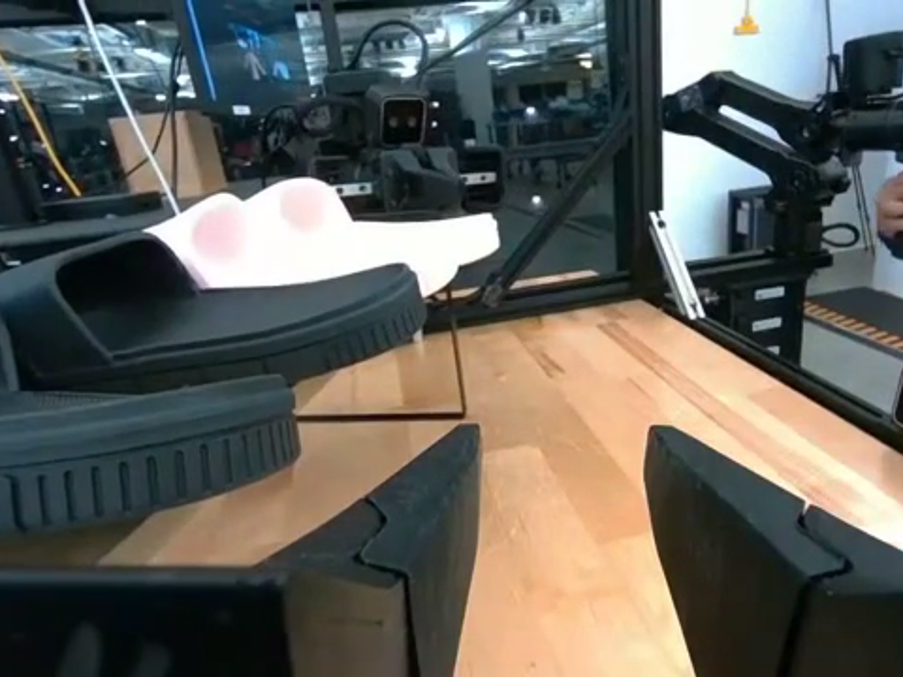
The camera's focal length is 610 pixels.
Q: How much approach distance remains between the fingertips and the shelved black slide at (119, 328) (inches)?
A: 5.6 inches
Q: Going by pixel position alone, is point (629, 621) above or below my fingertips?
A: Below
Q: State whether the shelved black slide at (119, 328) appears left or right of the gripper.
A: Left
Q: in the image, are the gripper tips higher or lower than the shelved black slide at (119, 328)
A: Lower
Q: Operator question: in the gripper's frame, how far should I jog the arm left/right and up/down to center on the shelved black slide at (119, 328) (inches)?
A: Left by 6.8 inches and down by 0.9 inches
